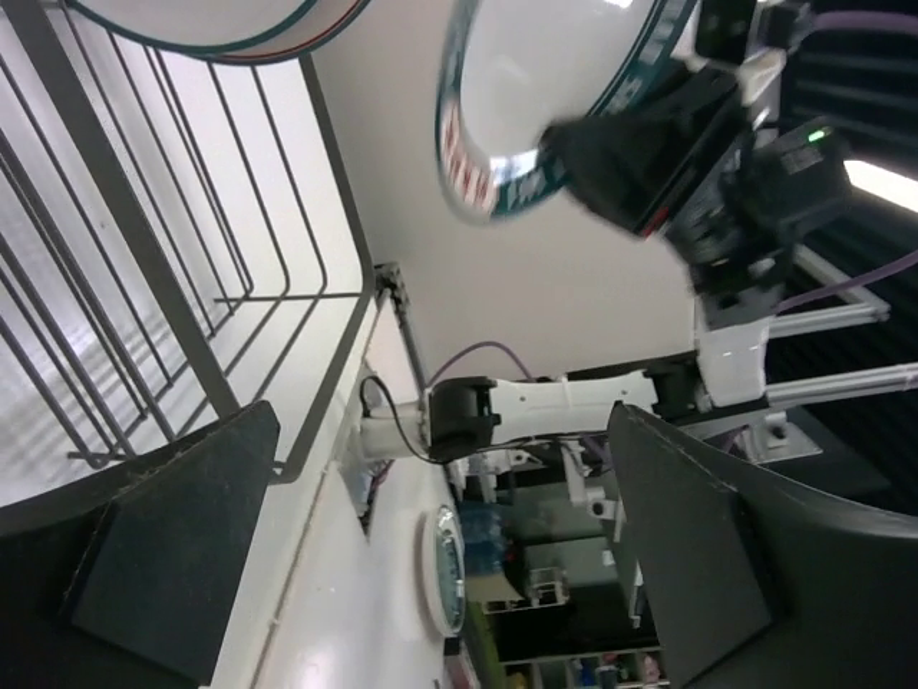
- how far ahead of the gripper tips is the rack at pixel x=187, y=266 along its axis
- 21.2 centimetres
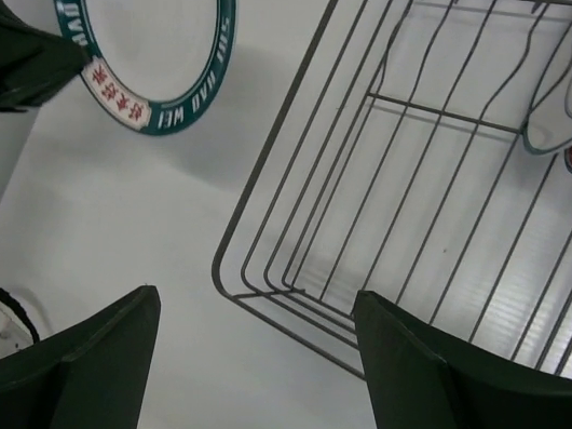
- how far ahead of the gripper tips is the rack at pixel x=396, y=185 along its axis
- 20.8 centimetres
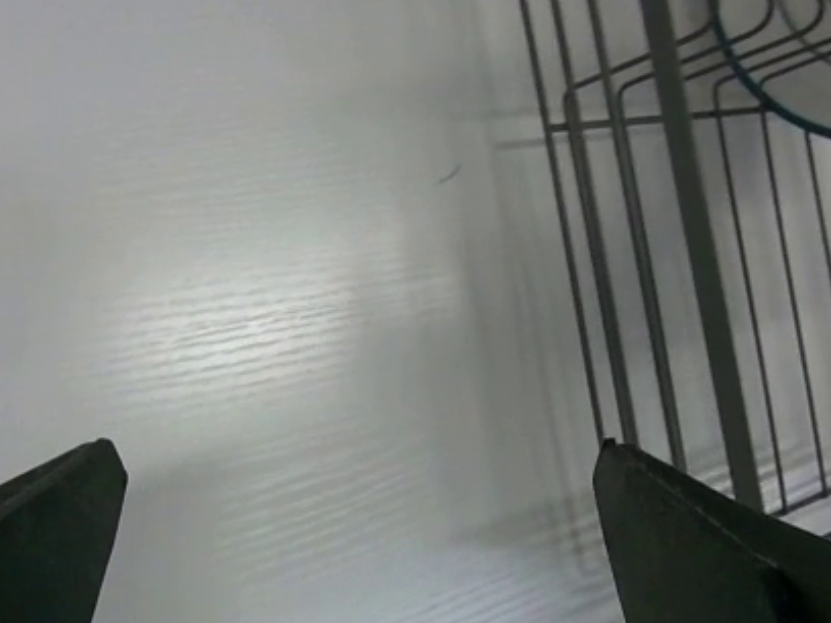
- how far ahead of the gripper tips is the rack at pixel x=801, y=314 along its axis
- 20.4 centimetres
